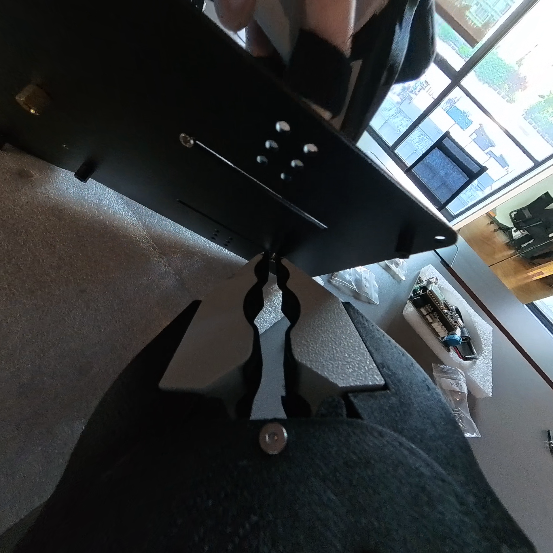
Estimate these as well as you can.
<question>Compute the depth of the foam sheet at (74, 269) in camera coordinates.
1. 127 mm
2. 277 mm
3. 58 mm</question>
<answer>1</answer>
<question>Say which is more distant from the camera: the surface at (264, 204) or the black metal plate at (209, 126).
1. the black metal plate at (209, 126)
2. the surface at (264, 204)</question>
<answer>2</answer>
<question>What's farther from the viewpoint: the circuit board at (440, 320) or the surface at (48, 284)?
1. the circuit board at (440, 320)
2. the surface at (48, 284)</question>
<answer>1</answer>
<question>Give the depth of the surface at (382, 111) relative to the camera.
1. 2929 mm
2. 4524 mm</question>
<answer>1</answer>
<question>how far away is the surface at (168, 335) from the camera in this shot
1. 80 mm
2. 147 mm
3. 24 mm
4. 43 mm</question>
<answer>1</answer>
